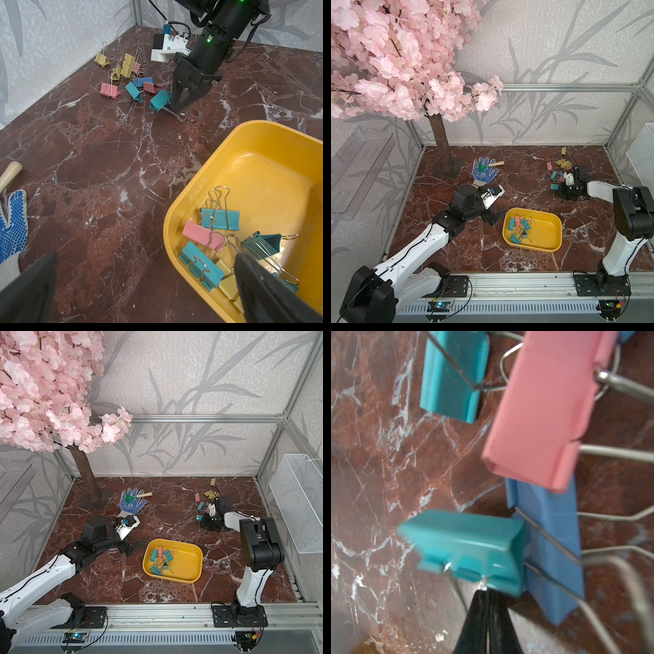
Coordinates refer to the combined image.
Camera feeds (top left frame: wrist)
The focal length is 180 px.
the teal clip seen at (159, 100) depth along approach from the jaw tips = 35 centimeters.
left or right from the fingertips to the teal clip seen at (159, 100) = Right.
